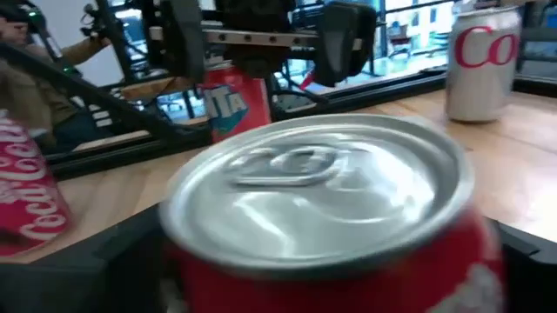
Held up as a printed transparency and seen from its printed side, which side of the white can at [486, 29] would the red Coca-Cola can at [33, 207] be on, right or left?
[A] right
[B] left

B

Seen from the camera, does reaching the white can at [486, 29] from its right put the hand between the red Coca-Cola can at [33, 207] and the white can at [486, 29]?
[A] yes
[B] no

B

